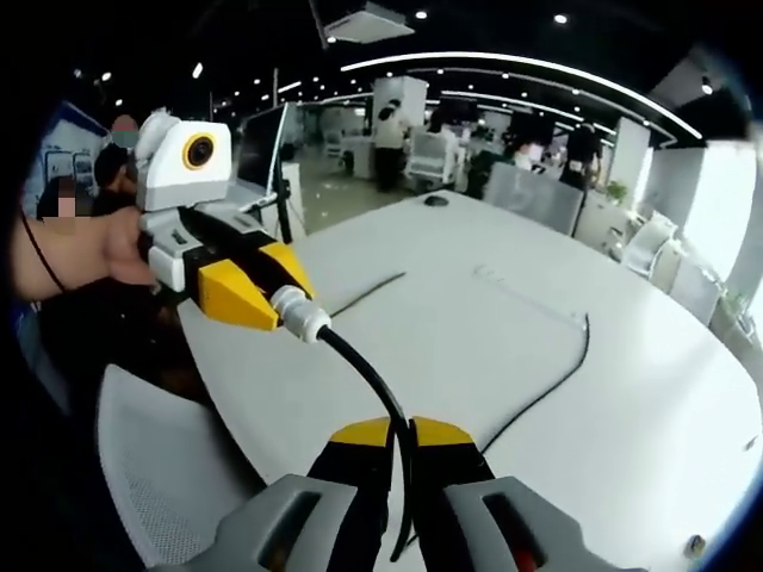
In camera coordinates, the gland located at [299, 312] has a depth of 4.1 inches.
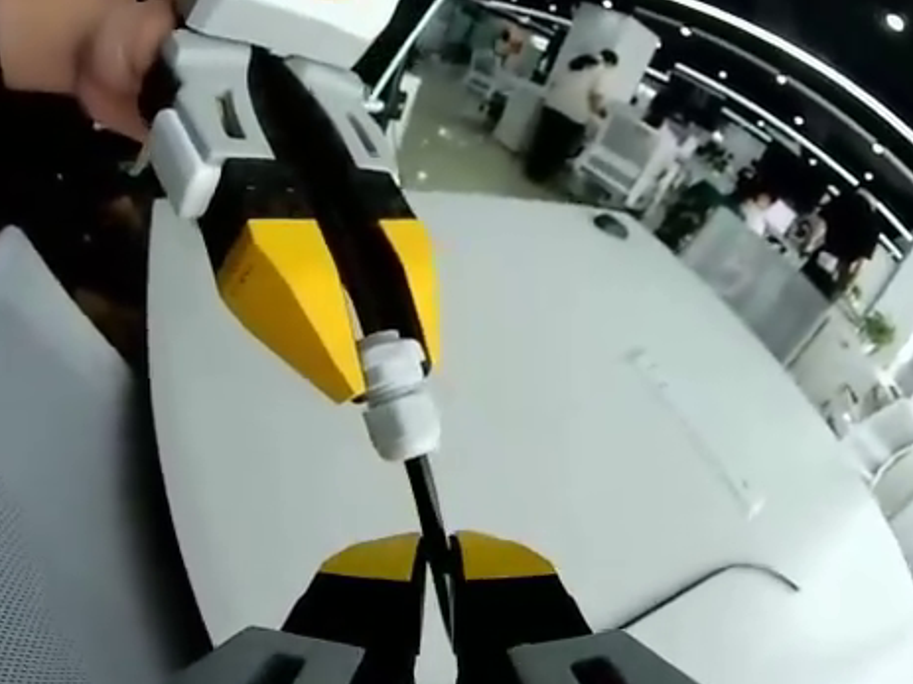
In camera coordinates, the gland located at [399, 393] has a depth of 4.1 inches.
